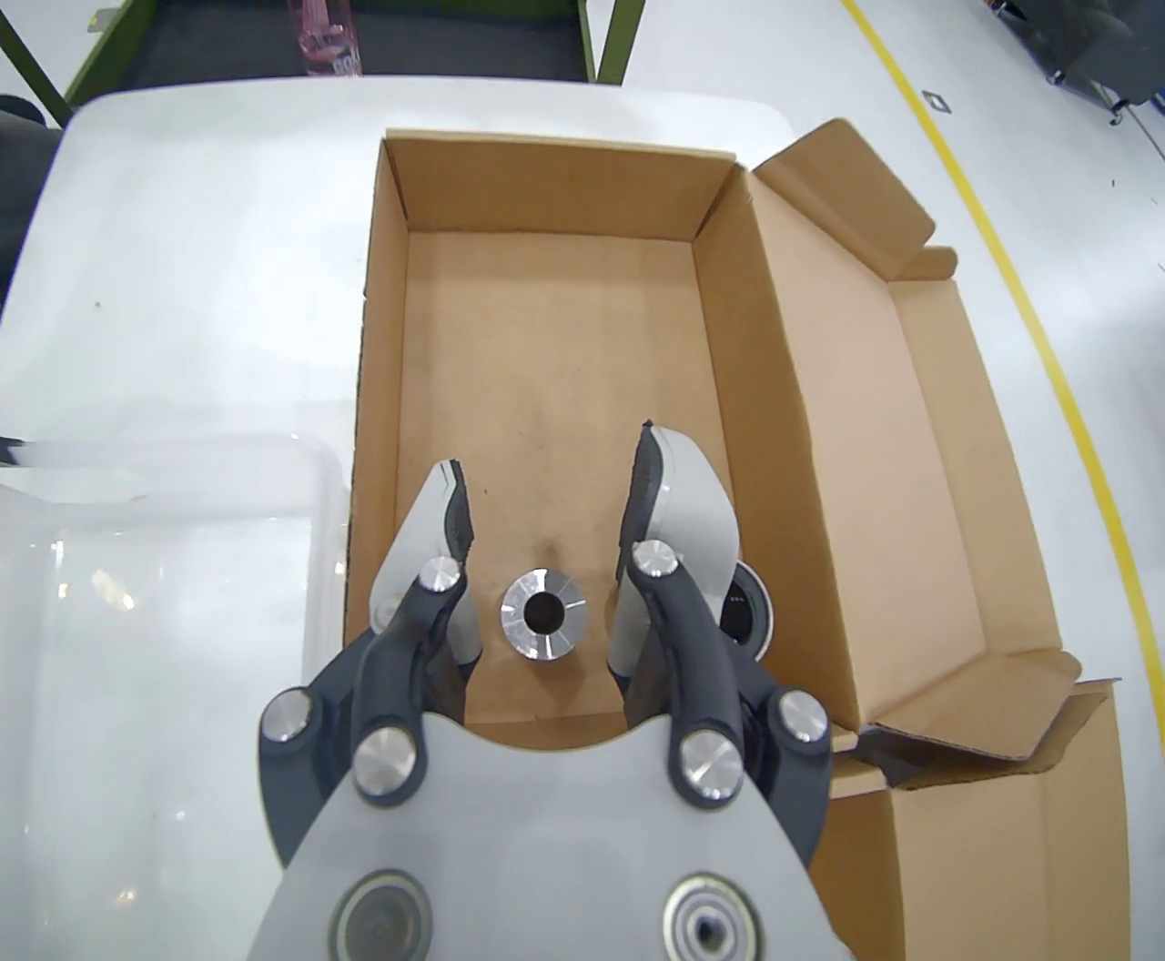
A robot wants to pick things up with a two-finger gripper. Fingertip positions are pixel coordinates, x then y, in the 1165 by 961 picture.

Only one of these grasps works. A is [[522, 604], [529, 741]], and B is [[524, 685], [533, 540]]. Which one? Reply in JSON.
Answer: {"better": "B", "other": "finger_hits_object"}

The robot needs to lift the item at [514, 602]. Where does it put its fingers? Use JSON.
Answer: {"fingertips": [[498, 656], [580, 566]]}

